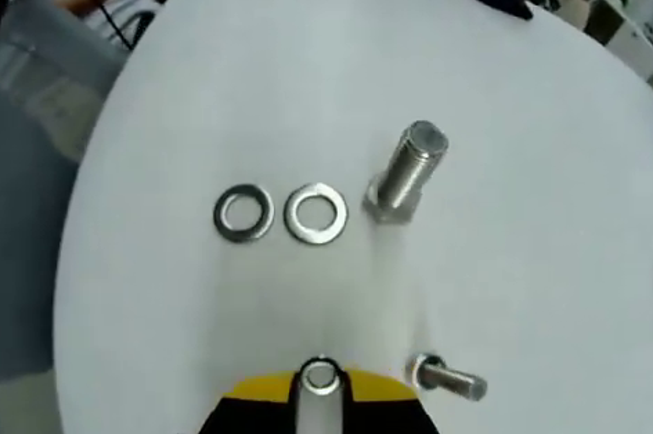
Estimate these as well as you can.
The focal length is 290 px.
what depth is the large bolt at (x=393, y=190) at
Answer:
The distance from the camera to the large bolt at (x=393, y=190) is 135 mm.
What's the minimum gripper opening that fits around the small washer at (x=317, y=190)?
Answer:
The estimated width of the small washer at (x=317, y=190) is 35 mm.
